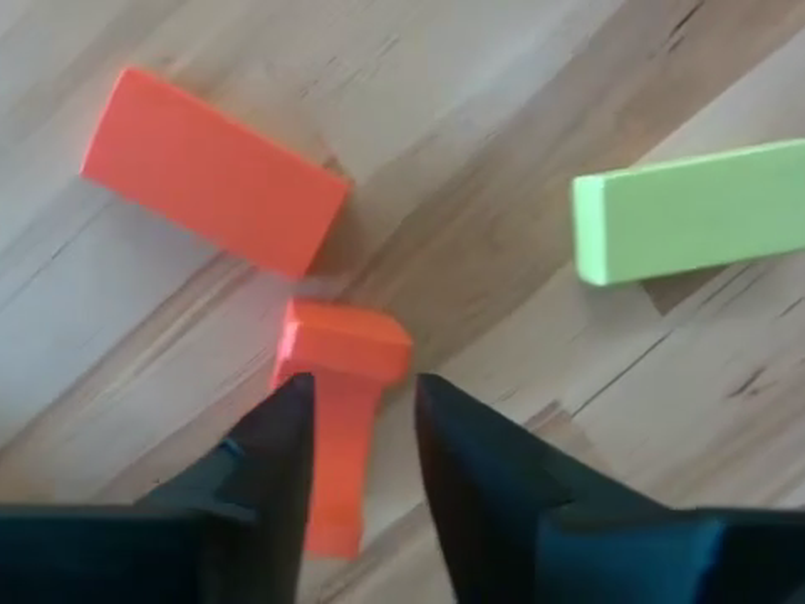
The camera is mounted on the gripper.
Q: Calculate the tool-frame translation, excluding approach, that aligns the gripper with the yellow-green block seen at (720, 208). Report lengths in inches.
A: 3.7 inches right; 1.2 inches up.
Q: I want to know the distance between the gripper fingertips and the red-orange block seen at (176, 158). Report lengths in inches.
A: 2.9 inches.
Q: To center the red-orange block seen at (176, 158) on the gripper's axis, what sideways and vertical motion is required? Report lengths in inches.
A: 1.8 inches left; 1.7 inches up.
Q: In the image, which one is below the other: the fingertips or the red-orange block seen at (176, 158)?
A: The fingertips.
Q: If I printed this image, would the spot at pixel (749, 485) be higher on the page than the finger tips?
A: No.
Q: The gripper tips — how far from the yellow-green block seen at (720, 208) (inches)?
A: 4.3 inches.
